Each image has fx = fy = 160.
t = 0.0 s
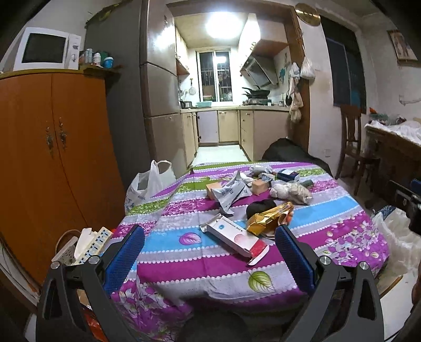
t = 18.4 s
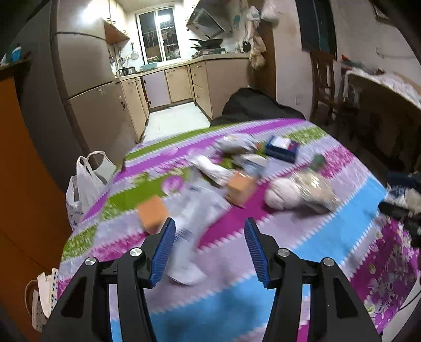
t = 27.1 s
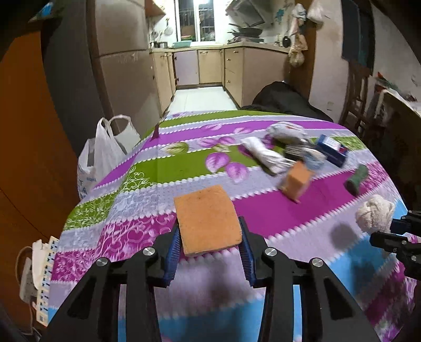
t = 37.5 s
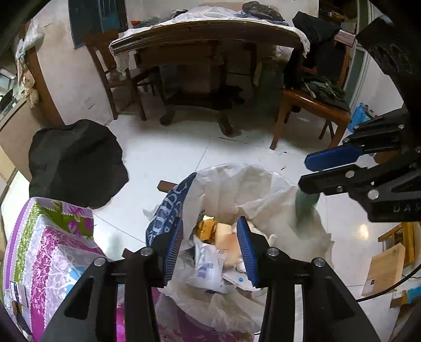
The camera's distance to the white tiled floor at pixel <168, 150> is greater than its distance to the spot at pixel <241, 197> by 72.0cm.
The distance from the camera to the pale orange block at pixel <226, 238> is 30.1cm.
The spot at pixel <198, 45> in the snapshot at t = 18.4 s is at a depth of 166.7cm.
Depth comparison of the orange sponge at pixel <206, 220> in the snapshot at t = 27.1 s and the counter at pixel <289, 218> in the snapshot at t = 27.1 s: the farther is the counter.
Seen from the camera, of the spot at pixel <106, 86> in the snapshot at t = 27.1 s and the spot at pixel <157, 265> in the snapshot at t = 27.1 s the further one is the spot at pixel <106, 86> in the snapshot at t = 27.1 s.
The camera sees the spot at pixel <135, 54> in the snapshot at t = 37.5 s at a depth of 60.9cm.
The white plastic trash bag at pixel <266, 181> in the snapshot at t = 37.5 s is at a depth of 26.7cm.
